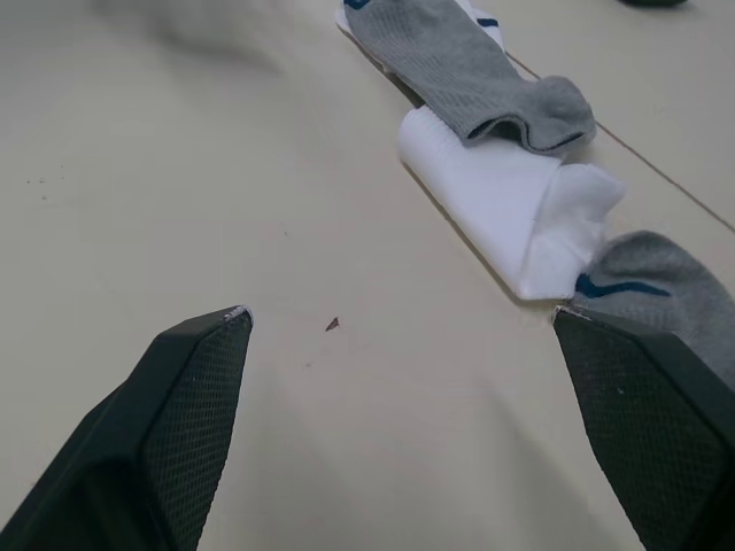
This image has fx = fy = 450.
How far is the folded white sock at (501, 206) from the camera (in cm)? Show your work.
True size ≈ 10.2 cm
Edge pixels: (399, 157), (596, 251)
Apparent size = √((596 - 399)² + (251 - 157)²) = 218 px
Distance = focal length × true size / apparent size = 450 × 10.2 / 218 = 21.1 cm
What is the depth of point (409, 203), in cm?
21.0
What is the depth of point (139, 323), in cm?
15.1
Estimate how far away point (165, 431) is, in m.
0.06
